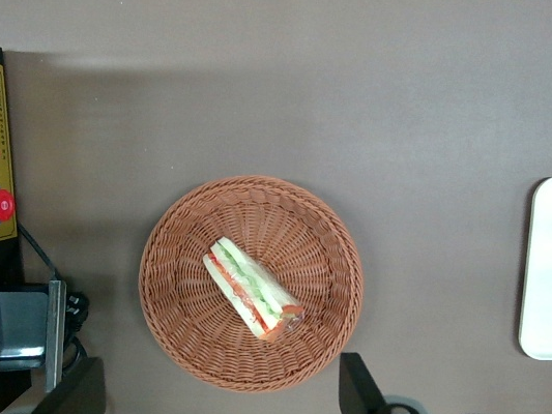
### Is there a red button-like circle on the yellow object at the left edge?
Yes, there is.

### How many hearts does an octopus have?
An octopus has three hearts.

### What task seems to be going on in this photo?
Picking or placing a sandwich

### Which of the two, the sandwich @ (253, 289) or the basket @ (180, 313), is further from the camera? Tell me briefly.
The basket, I'd say.

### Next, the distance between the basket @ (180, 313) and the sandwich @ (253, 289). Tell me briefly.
Straight line: 14.4 cm.

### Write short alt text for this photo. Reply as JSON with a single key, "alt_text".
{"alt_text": "A wrapped sandwich in a round brown wicker basket on a grey surface, seen from above"}

